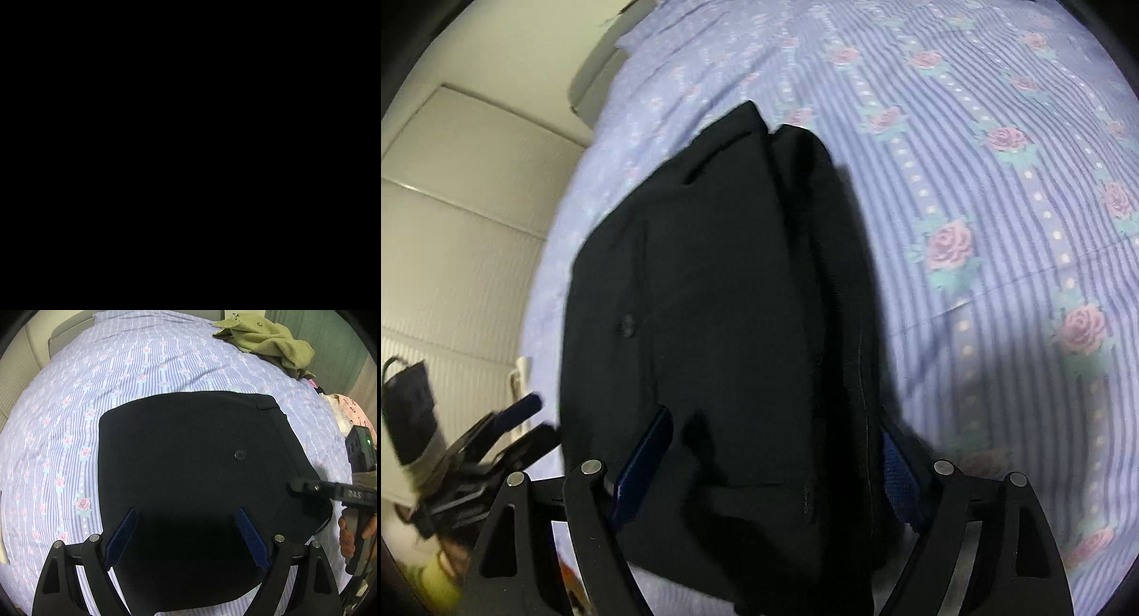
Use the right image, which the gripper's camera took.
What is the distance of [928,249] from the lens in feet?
0.318

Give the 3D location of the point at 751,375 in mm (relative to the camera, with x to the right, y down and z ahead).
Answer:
(-5, 20, 112)

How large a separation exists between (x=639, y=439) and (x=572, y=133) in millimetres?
2631

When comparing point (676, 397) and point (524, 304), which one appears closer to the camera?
point (676, 397)

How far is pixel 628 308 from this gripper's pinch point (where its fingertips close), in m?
0.113

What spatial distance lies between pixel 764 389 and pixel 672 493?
70 millimetres

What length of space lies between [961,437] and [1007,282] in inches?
2.21

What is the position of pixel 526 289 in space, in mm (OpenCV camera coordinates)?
(-1460, -217, 1341)

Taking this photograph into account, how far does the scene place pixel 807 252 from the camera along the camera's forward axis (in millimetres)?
119

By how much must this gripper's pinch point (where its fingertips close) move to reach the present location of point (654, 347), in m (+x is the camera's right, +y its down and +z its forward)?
(-0.062, -0.024, 0.024)

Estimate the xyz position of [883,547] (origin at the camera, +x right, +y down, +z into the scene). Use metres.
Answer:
(0.046, 0.086, 0.080)

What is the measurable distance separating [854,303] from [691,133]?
0.846 ft

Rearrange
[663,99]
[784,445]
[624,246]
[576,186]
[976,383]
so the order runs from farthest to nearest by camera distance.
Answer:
[576,186]
[663,99]
[624,246]
[784,445]
[976,383]

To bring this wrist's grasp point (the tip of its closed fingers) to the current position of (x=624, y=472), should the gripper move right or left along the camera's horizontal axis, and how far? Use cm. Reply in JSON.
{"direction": "left", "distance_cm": 4.1}

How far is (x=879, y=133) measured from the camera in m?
0.116

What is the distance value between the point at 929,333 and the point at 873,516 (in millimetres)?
69

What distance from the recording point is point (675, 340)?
143 millimetres

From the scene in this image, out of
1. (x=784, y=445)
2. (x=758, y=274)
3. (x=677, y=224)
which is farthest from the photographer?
(x=677, y=224)

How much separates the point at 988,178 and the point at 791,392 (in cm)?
12.1

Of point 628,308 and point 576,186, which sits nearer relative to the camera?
point 628,308

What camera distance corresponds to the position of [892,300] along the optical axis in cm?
10.3

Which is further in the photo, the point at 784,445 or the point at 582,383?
the point at 582,383

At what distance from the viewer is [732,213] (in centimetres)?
13.4

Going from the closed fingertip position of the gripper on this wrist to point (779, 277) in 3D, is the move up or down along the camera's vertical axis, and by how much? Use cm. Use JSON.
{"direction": "up", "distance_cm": 5.5}

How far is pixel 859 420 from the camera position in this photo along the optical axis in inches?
3.72

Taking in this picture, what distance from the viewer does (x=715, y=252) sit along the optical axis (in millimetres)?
136

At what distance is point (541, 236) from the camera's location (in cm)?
144.1
